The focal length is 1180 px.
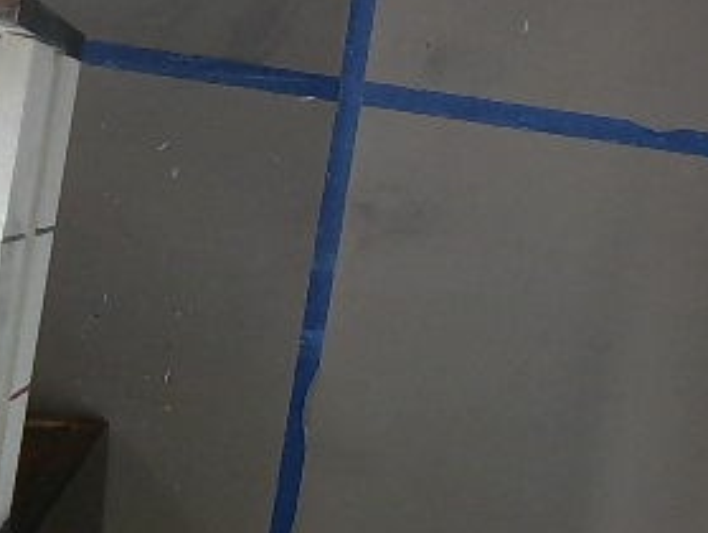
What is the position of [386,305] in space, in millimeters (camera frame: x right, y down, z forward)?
(14, 17, 498)

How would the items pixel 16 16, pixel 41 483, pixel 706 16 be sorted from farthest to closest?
1. pixel 706 16
2. pixel 41 483
3. pixel 16 16

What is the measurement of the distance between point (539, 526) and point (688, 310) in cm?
11.3

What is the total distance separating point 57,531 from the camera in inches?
19.52

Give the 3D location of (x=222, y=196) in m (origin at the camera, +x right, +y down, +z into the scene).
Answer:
(-0.055, -0.029, 0.490)

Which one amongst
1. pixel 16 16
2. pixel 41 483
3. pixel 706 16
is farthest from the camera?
pixel 706 16

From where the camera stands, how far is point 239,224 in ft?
1.614

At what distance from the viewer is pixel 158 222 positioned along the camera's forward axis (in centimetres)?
49.1

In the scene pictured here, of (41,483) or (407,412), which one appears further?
(407,412)

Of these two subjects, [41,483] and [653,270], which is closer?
[41,483]

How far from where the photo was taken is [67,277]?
0.495 meters

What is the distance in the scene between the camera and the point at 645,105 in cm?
48.6

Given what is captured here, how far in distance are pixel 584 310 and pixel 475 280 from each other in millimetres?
48

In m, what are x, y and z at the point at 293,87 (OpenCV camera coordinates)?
(-0.025, -0.073, 0.483)

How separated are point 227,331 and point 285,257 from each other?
0.132ft

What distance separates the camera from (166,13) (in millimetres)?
478

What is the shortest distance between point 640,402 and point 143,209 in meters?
0.226

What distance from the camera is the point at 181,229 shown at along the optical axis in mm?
492

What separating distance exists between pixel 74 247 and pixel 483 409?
0.186m

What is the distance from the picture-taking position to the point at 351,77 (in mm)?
483

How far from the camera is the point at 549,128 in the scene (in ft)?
1.597

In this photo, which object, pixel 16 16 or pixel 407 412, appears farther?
pixel 407 412
